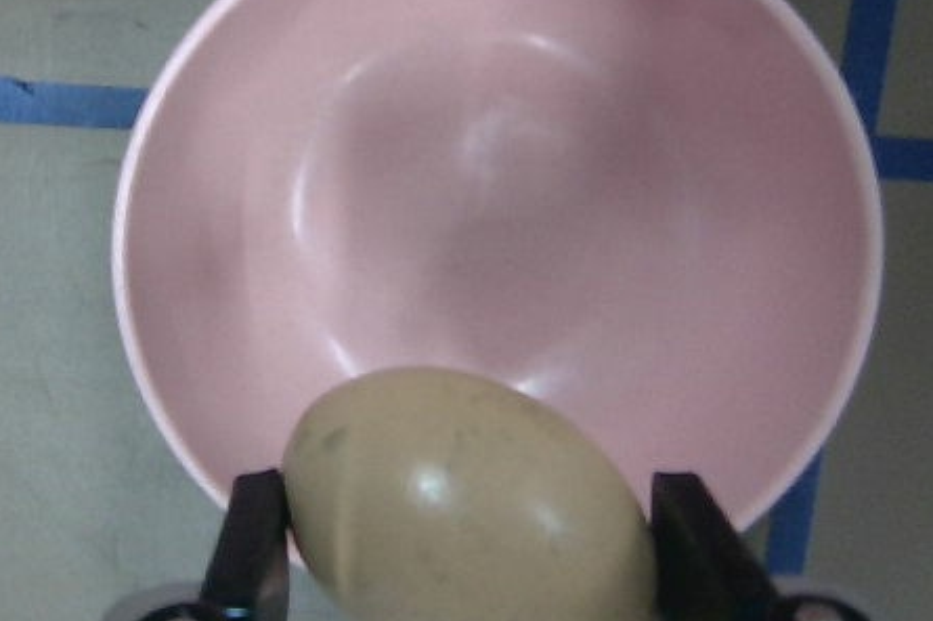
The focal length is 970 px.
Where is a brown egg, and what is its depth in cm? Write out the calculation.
Pixel: (460, 519)
Endpoints: (294, 521), (644, 521)
Size in pixels = 644 − 294 = 350 px
Physical size ≈ 5.4 cm
Depth = focal length × physical size ÷ size in pixels = 970 × 5.4 ÷ 350 = 15.0 cm
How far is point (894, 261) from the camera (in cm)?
22.3
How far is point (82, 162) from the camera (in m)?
0.228
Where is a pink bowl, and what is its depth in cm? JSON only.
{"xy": [502, 131], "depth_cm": 21.5}
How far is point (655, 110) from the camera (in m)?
0.205
